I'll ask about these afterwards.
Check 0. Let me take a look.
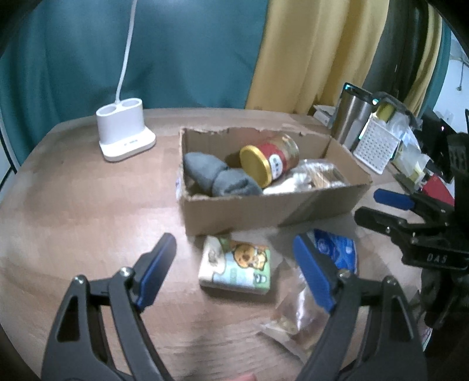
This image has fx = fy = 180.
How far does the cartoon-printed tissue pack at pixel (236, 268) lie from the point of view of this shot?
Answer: The depth is 5.6 inches.
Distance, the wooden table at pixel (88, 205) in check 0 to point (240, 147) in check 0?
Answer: Roughly 9.1 inches.
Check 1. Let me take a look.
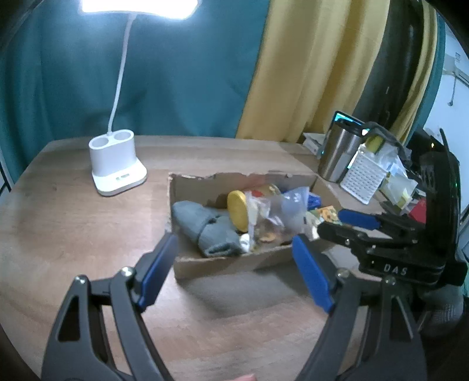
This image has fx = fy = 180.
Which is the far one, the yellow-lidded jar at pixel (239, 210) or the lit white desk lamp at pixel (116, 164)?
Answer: The lit white desk lamp lies farther out.
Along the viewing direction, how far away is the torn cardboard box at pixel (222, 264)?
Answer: 6.5 inches, roughly.
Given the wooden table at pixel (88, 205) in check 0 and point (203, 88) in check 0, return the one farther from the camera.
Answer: Point (203, 88) in check 0 sits farther back.
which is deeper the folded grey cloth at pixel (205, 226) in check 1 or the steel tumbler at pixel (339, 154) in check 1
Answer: The steel tumbler is the more distant one.
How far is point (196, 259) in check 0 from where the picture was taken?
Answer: That's 6.5 inches.
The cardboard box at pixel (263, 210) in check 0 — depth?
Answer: I'd say 6.5 inches.
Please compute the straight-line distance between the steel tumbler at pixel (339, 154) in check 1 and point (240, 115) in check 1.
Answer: That's roughly 11.2 inches.
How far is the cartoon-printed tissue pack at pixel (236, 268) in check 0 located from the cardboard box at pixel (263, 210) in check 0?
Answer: Roughly 2.3 inches.
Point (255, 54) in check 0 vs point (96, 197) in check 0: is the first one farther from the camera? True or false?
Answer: true
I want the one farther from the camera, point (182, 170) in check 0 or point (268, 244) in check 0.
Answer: Point (268, 244) in check 0 is the farther one.
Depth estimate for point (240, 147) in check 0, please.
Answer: That's 9.7 inches.
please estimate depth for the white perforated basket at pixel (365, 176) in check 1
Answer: I'd say 14.1 inches.
